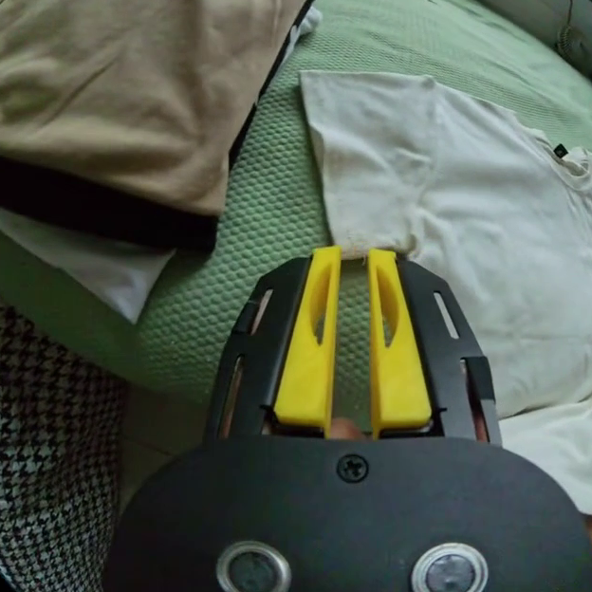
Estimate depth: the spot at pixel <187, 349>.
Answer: 21.5 centimeters.
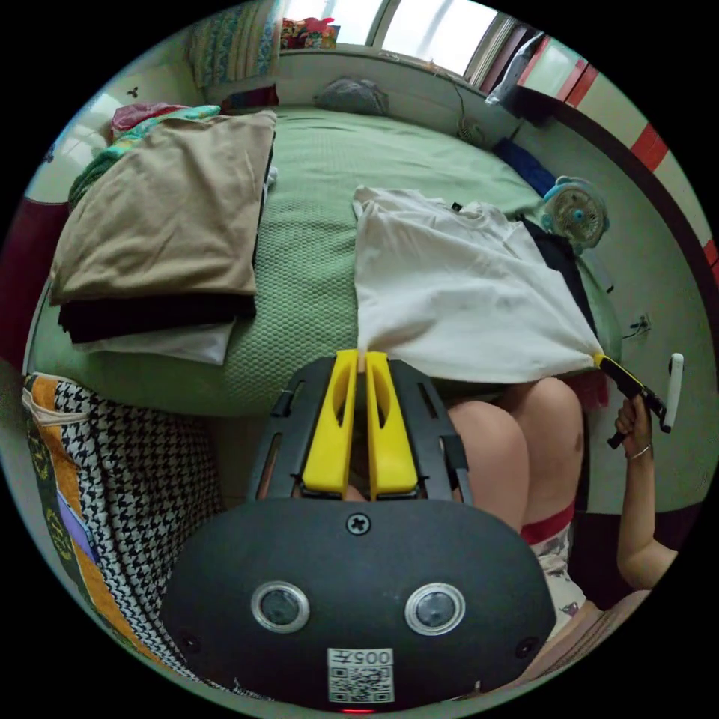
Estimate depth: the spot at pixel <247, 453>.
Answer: 67.3 centimeters.
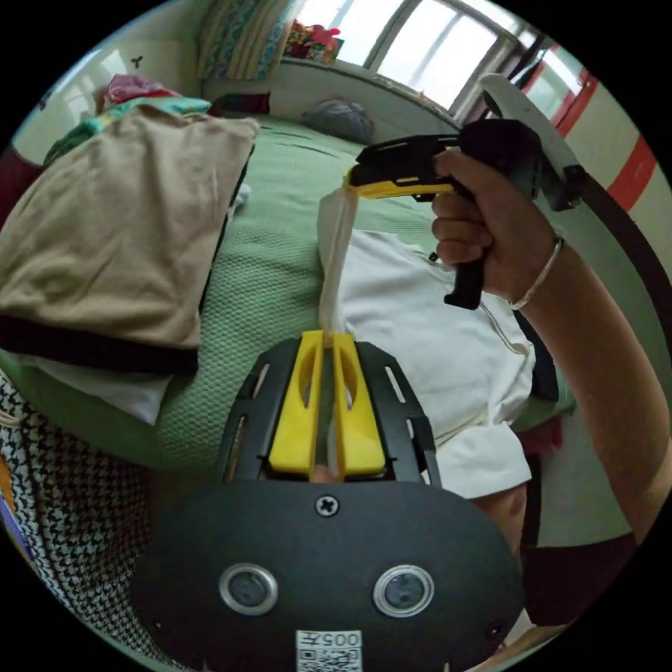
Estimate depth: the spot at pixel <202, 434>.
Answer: 20.4 centimeters.
